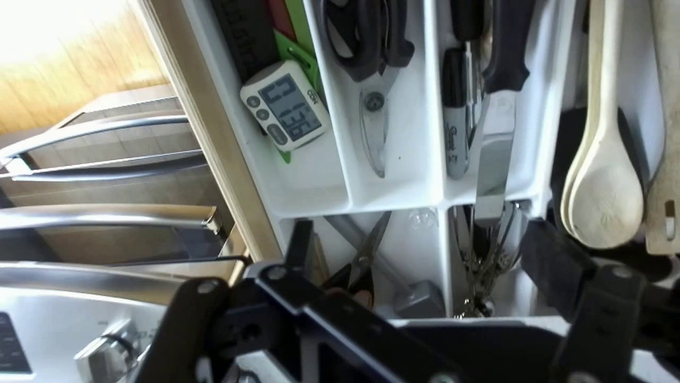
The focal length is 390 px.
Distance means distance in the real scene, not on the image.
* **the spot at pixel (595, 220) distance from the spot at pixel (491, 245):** 4.3 in
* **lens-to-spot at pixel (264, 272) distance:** 4.5 in
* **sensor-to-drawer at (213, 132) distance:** 13.4 in
